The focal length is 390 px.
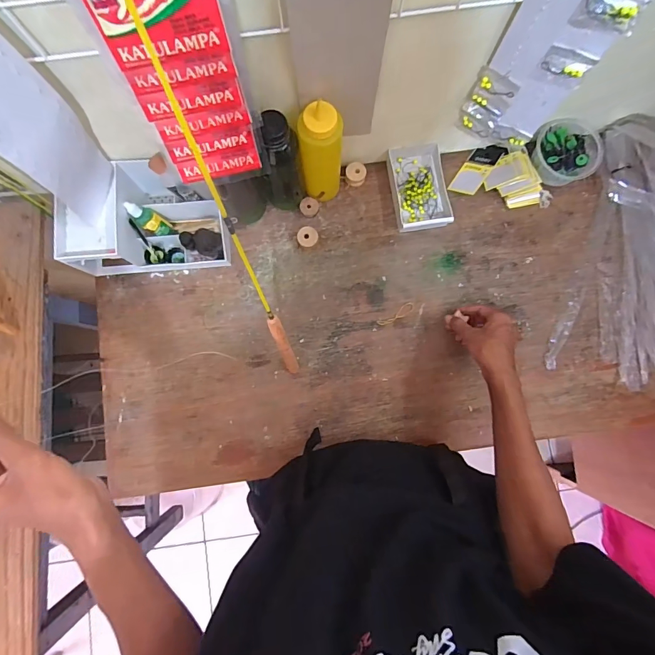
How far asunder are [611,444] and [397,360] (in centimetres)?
70.1

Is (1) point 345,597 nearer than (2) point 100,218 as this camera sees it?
Yes

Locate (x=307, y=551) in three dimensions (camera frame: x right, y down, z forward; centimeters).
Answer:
(-1.7, 19.7, 34.7)

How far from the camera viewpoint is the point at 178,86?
1.248 ft

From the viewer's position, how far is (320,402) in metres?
0.634

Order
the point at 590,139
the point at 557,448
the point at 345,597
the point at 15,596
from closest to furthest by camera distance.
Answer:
the point at 345,597 < the point at 15,596 < the point at 590,139 < the point at 557,448

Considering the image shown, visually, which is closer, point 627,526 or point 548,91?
point 548,91

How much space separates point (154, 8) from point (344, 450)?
0.511 meters

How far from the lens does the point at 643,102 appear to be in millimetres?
605

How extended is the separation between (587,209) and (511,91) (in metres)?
0.282

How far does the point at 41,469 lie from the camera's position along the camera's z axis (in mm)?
300

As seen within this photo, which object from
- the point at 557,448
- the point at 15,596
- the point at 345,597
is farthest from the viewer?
the point at 557,448

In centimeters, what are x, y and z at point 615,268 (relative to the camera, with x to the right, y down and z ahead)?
(46.6, -9.6, 63.6)

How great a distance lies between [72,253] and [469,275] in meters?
0.616

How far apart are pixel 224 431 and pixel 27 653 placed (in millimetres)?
359

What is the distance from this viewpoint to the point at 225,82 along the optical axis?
39.1 centimetres

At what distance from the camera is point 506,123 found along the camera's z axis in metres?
0.536

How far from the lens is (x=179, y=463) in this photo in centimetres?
61.5

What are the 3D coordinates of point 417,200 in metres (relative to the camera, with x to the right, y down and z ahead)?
(0.151, -0.214, 0.661)

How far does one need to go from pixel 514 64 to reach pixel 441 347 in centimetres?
38.2

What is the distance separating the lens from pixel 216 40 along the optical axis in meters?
0.345

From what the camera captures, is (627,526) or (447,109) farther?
(627,526)

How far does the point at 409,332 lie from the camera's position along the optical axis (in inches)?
25.33
